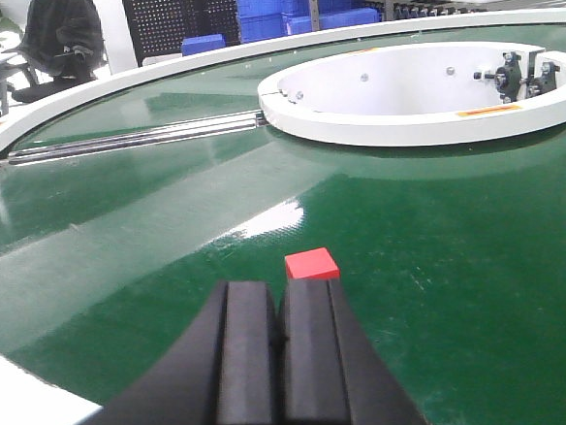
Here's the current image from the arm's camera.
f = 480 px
Q: When you look at this picture and think about how far things are from the camera, which would you say is nearer, the spot at pixel (x=275, y=6) or the spot at pixel (x=386, y=177)?
A: the spot at pixel (x=386, y=177)
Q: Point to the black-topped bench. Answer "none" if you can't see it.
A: none
